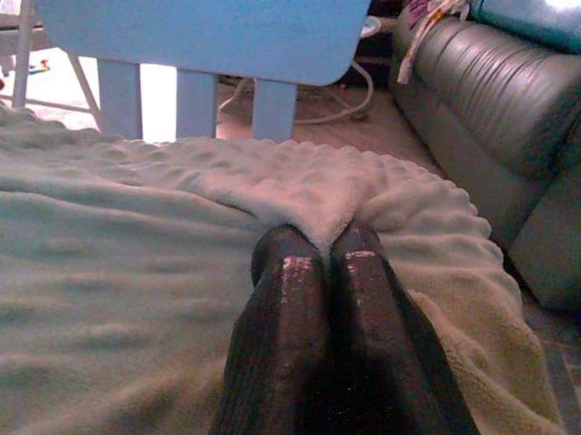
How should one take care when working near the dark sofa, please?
Avoid scratching its smooth surface.
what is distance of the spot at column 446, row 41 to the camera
105.1 centimetres
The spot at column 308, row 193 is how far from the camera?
11.3 centimetres
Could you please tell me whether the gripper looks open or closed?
The gripper looks nearly closed, with a fold of fabric between its fingertips.
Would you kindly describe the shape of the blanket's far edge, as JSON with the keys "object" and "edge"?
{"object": "blanket", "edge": "scalloped"}
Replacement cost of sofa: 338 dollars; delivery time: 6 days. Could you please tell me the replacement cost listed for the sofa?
The listed replacement cost of the sofa is 338 dollars.
